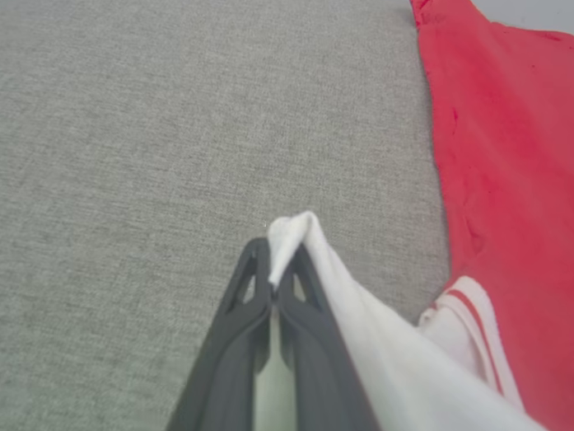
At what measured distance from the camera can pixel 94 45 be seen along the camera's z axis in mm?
222

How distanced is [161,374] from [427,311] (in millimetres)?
92

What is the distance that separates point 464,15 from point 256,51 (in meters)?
0.151

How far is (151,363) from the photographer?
124mm

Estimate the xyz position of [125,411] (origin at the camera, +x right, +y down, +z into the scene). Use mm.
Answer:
(-48, 58, 116)

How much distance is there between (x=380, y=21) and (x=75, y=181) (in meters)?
0.241

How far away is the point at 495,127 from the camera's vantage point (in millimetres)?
214

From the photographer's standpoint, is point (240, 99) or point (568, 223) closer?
point (568, 223)

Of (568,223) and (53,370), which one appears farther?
(568,223)

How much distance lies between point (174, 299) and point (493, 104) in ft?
0.664

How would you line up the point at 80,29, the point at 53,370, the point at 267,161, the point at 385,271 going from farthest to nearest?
the point at 80,29, the point at 267,161, the point at 385,271, the point at 53,370

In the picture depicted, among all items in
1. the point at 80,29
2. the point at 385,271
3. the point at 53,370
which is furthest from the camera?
the point at 80,29

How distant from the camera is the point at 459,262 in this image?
15.5 cm

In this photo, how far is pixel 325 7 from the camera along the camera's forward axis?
30.0cm

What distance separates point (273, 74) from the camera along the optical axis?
0.733 ft

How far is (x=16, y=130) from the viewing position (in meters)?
0.174

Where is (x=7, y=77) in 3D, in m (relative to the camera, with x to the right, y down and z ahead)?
(-0.139, -0.069, 0.197)

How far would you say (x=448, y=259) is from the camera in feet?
0.523

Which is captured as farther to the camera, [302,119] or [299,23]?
[299,23]

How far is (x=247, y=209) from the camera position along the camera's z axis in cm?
16.1

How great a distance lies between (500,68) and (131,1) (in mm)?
238

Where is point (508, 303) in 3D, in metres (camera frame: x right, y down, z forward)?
(0.080, 0.032, 0.142)

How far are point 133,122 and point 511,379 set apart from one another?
181mm
